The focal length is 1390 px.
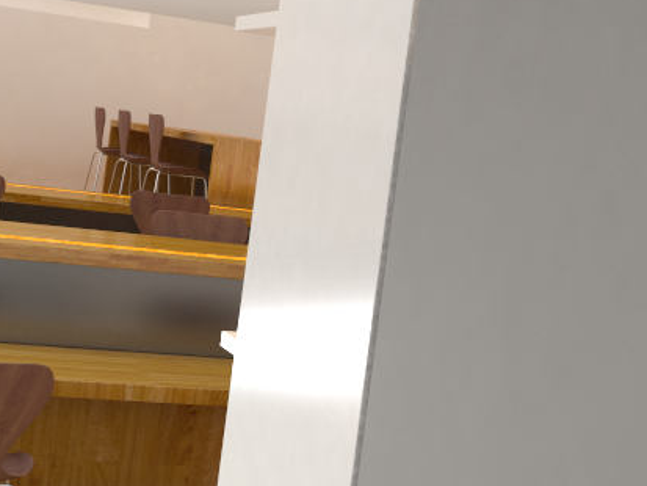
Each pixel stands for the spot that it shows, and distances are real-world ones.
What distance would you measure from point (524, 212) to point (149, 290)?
12.3 feet

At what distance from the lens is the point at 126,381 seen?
13.1ft

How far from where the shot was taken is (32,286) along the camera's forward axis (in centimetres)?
438

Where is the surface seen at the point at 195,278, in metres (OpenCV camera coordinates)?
(-0.42, 0.11, 4.56)

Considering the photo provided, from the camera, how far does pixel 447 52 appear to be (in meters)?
0.97

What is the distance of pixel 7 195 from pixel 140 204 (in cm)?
65

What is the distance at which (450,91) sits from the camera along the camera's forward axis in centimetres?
96

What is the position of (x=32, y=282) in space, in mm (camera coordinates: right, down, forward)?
(-912, 123, 4384)

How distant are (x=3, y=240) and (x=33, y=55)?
270 inches

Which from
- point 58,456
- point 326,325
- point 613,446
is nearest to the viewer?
point 613,446

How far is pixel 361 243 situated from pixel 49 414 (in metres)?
3.46

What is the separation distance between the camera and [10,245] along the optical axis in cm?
433

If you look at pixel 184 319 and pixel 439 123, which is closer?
pixel 439 123

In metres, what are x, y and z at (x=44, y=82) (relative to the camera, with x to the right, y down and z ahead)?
(-2.22, -1.28, 11.02)

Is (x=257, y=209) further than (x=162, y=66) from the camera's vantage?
No

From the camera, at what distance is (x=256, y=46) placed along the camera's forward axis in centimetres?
1156

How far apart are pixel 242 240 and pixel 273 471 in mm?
4278

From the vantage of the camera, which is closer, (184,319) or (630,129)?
(630,129)

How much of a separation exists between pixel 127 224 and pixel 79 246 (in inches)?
124

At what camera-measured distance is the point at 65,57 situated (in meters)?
11.0

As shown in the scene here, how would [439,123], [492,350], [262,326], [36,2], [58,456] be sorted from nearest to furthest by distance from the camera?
1. [492,350]
2. [439,123]
3. [262,326]
4. [58,456]
5. [36,2]

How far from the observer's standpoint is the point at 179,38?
11332 millimetres

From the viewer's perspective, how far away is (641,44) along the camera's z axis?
2.41ft
